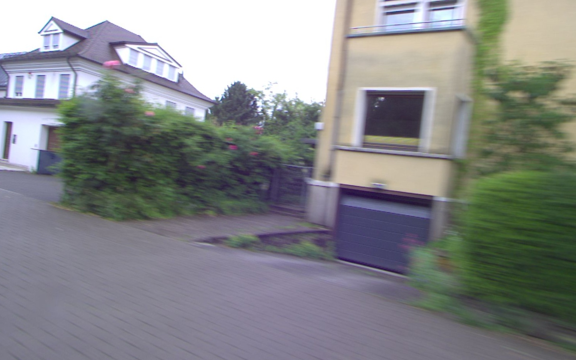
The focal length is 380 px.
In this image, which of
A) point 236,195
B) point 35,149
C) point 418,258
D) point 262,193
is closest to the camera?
point 418,258

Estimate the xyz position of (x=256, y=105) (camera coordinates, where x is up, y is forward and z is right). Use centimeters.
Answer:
(830, 4361, -371)

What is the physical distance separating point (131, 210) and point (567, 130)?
33.5 ft

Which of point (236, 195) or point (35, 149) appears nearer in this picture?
point (236, 195)

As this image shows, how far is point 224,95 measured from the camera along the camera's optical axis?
4170cm

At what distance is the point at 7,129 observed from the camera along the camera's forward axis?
862 inches

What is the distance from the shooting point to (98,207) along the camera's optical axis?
7.99 meters

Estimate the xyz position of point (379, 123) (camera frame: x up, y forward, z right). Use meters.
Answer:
(2.28, 15.97, 3.82)

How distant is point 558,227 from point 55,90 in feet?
82.0

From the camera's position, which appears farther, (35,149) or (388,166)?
(35,149)

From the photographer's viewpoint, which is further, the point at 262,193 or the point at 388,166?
the point at 262,193

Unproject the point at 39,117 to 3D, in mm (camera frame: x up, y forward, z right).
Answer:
(3241, 20010, -13444)

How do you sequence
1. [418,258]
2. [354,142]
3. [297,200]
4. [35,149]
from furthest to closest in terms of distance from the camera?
1. [35,149]
2. [297,200]
3. [354,142]
4. [418,258]

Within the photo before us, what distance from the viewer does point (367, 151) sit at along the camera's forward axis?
9864 mm

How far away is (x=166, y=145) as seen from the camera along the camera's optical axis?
9379mm

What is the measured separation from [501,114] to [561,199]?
14.9 feet

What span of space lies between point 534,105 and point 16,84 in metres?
28.5

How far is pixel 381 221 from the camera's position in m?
9.84

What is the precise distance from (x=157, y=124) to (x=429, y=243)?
6991 mm

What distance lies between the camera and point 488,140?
8112 millimetres

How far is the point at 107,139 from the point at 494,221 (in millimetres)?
7131

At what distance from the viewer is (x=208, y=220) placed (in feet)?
31.1

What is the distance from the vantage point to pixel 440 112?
9.10 meters
